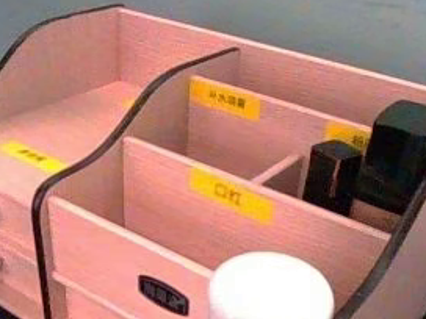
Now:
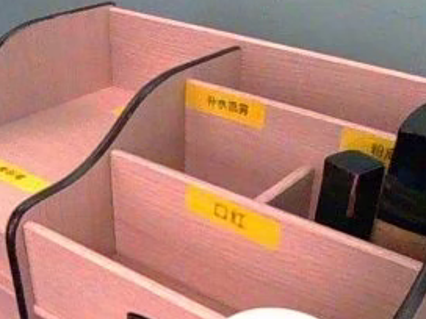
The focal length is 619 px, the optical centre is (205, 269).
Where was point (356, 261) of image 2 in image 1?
[336, 234]
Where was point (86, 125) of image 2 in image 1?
[99, 115]
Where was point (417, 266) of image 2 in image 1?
[386, 237]
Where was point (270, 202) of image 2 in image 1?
[263, 183]
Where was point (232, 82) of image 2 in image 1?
[231, 79]
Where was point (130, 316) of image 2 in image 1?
[141, 278]
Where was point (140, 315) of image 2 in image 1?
[150, 276]
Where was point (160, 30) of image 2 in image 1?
[166, 31]
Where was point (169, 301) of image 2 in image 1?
[177, 263]
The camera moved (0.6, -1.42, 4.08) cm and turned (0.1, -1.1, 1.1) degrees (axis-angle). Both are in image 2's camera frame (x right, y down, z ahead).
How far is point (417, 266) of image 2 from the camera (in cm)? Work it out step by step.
In image 1: (386, 237)
Lens distortion: small
With the camera's turn undone = (386, 237) rotated by (-0.1, 1.1, -1.1) degrees = (398, 234)
Disparity in y = 234 - 266 = -32 px
Pixels from centre = 234 - 269 = -35 px
Depth = (focal length × move down - pixels from centre × move ahead) / disparity = (619 × (-1.42) - (-35) × 4.08) / (-32) = (-878.98 - (-142.8)) / (-32) = -736.18 / (-32) = 23.0 cm
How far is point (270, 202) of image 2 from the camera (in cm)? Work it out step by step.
In image 1: (263, 183)
Lens distortion: small
With the camera's turn undone = (263, 183) rotated by (-0.1, 1.1, -1.1) degrees = (273, 183)
Disparity in y = 183 - 202 = -19 px
Pixels from centre = 183 - 269 = -86 px
Depth = (focal length × move down - pixels from centre × move ahead) / disparity = (619 × (-1.42) - (-86) × 4.08) / (-19) = (-878.98 - (-350.88)) / (-19) = -528.1 / (-19) = 27.8 cm
